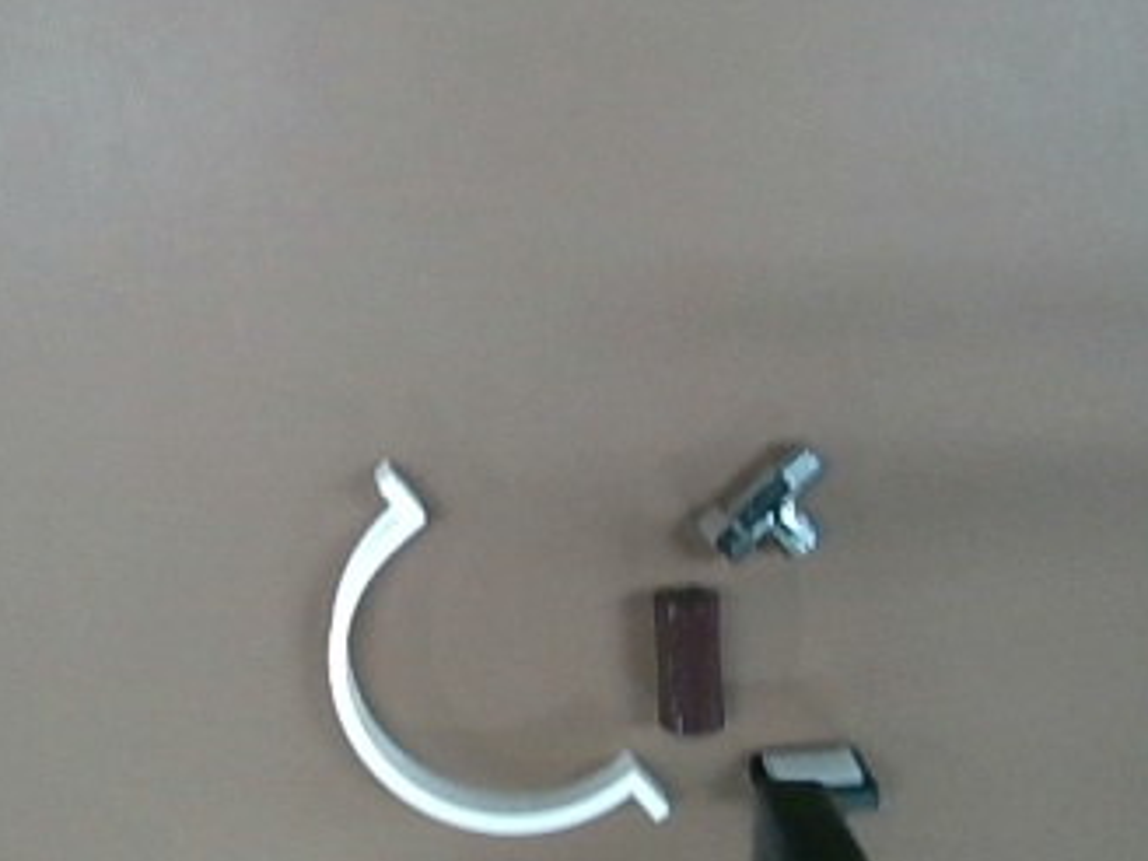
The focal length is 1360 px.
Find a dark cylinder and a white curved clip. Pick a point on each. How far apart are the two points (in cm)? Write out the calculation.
Dark cylinder: at (691, 687), depth: about 59.7 cm
White curved clip: at (456, 803), depth: about 60.9 cm
Offset in the image plane: about 11.7 cm
Depth offset = 60.9 - 59.7 = 1.2 cm
Total distance = sqrt(offset in the image plane^2 + depth offset^2) = sqrt(11.7^2 + 1.2^2) = 11.8 cm
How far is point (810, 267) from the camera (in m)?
0.597
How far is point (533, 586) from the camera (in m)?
0.612
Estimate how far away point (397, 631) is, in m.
0.613
